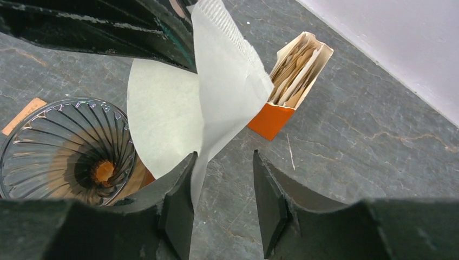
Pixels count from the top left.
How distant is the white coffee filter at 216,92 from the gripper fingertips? About 5.1cm.
